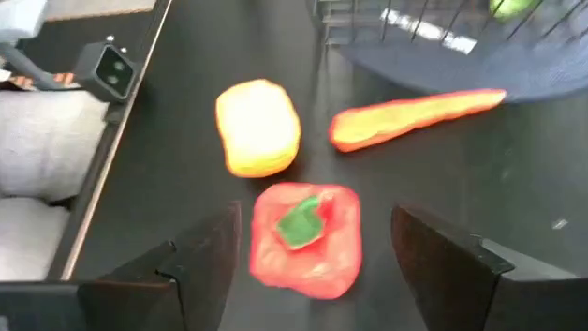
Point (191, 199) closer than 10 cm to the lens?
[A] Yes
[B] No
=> B
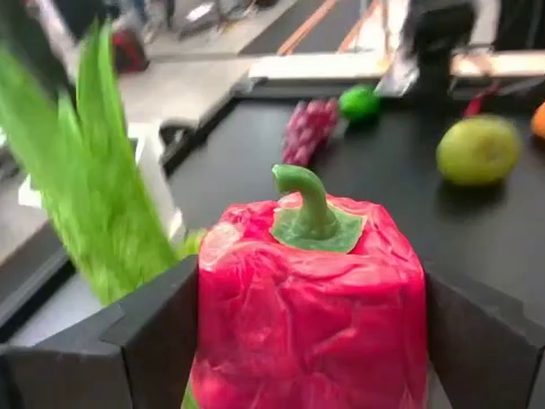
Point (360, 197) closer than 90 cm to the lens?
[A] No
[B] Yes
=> B
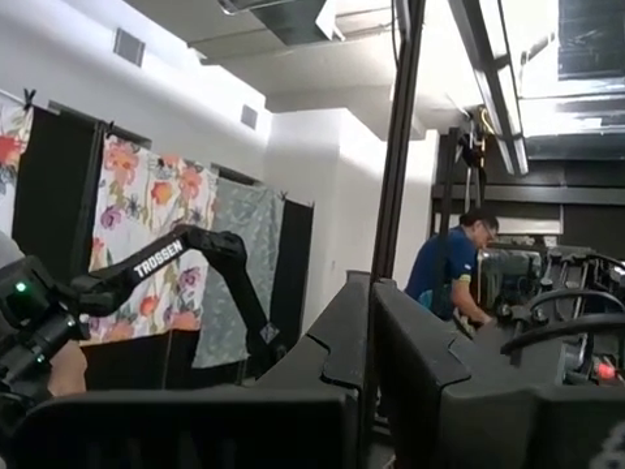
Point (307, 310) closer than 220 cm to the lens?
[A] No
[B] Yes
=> A
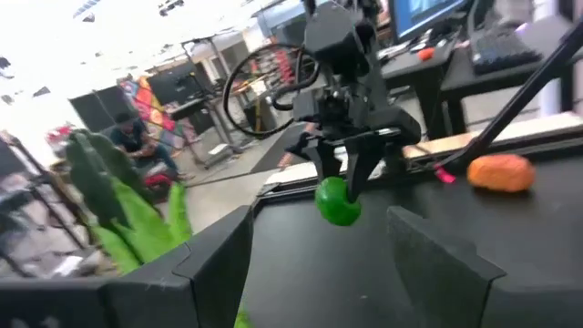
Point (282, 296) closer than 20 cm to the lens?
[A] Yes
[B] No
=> B
